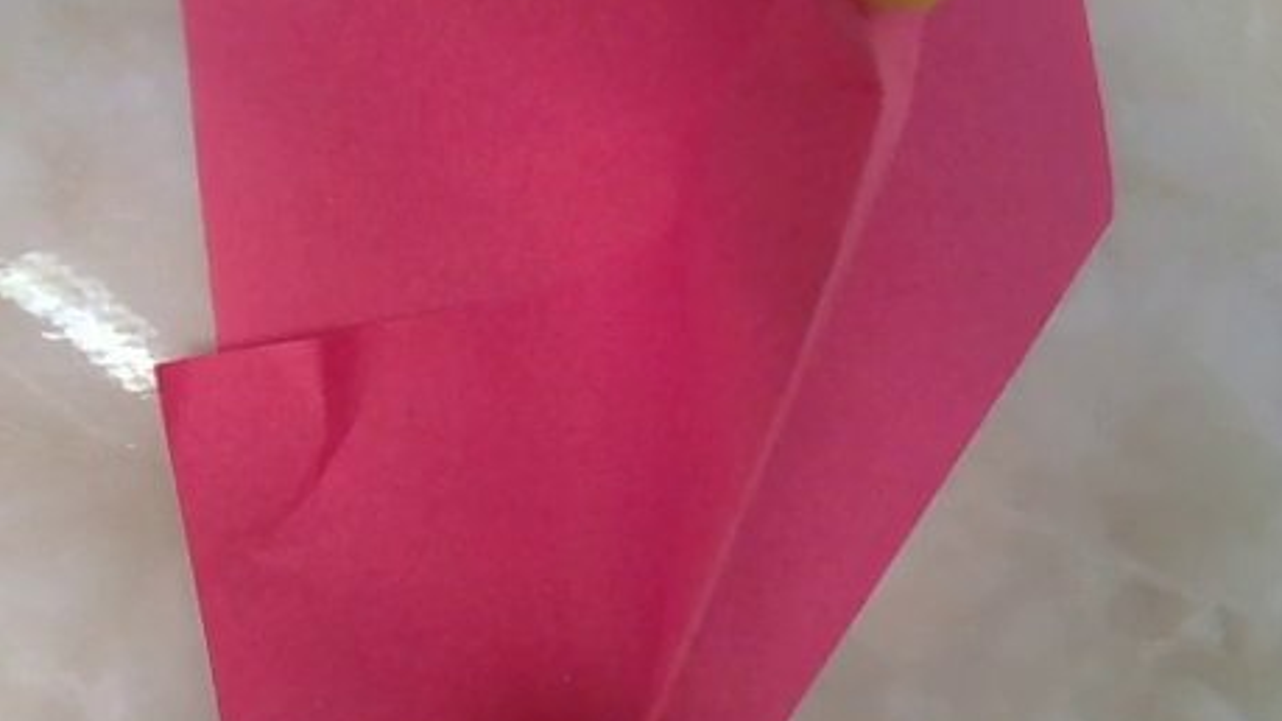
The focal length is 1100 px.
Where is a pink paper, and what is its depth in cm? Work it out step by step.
Position in the image: (638, 261)
Edge pixels: (215, 307), (1055, 296)
Size in the image = sqrt((1055 - 215)^2 + (307 - 296)^2) = 840 px
Real size ≈ 8.7 cm
Distance = focal length * real size / size in the image = 1100 * 8.7 / 840 = 11.4 cm
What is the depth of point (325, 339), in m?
0.099
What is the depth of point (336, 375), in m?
0.099
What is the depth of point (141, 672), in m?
0.095
